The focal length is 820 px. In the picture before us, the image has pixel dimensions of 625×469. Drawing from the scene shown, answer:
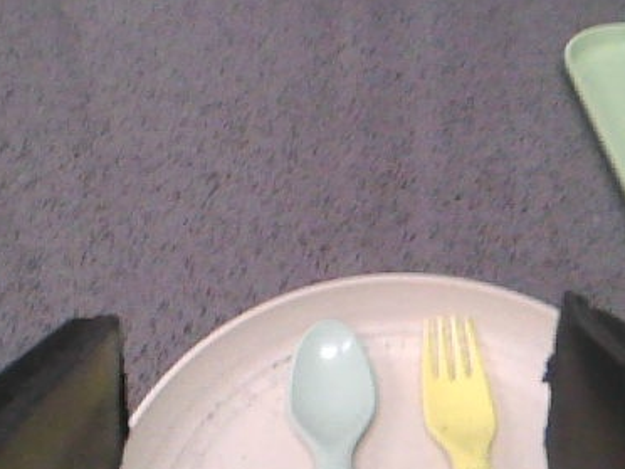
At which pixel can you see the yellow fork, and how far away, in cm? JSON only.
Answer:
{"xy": [467, 439], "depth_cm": 29.4}

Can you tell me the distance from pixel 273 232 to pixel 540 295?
12.5 cm

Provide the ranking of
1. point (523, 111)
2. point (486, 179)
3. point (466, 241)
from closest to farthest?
point (466, 241) → point (486, 179) → point (523, 111)

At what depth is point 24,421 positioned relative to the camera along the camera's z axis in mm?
85

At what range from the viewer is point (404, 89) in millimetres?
469

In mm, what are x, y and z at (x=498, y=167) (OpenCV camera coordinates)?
(94, -34, 413)

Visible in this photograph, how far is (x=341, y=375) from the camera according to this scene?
12.41 inches

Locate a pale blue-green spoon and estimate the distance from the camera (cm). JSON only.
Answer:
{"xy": [333, 447], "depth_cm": 29.4}

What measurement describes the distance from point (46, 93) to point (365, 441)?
303 millimetres

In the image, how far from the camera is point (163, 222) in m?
0.401

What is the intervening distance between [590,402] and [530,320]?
0.718 feet

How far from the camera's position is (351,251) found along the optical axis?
1.244ft

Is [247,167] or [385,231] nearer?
[385,231]

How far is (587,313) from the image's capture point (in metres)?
0.110

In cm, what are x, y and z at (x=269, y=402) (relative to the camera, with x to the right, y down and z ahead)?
(-1.6, 6.3, 31.9)

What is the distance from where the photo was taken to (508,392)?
31.2cm

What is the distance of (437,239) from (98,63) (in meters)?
0.258

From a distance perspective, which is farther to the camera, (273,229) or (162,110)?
(162,110)

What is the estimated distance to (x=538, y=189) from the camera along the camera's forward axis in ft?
1.310
